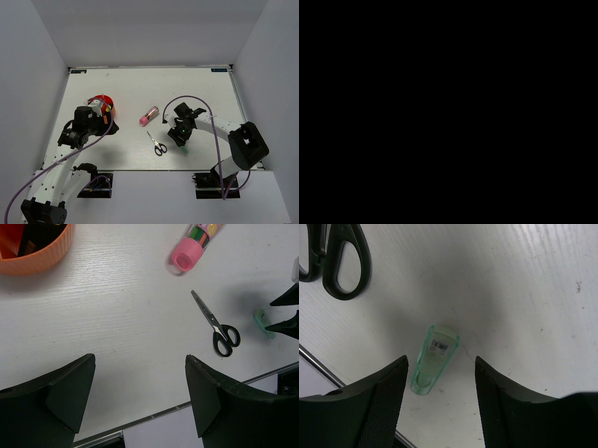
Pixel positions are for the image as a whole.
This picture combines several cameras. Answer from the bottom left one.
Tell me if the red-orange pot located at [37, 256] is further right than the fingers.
No
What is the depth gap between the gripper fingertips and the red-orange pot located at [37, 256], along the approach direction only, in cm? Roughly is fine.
8
